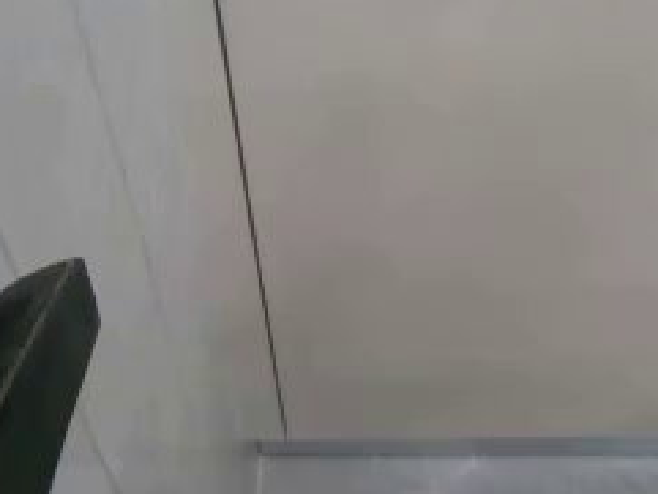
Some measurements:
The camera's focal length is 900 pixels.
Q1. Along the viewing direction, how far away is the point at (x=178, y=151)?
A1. 52.2 centimetres

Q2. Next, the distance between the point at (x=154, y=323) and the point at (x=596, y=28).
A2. 28.4 centimetres

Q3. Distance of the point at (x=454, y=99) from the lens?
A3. 50.7 centimetres

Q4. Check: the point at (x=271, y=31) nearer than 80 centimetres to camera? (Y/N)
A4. Y

